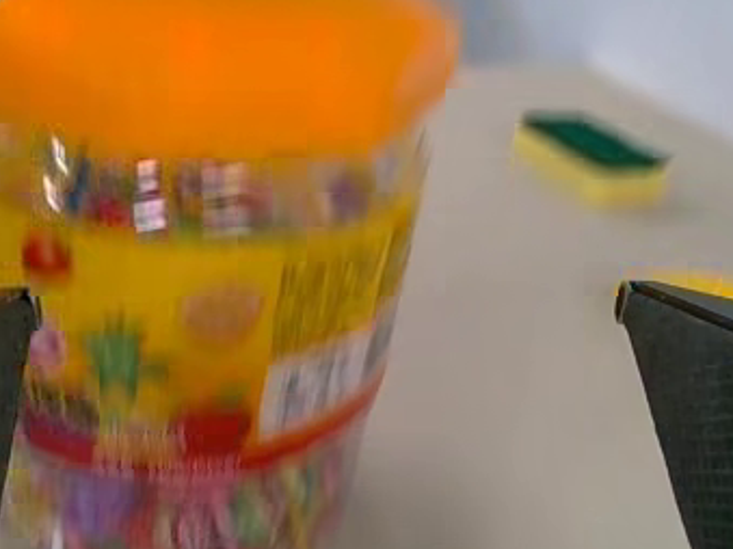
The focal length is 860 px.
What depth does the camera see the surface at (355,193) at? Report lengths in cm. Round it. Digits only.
21
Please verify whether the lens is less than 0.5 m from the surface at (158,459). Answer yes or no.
yes
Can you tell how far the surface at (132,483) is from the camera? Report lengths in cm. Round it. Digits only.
23
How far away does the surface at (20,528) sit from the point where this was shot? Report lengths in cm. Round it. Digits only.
27
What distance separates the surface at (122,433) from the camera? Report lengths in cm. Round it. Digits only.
22
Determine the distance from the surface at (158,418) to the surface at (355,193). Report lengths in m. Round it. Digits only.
0.08
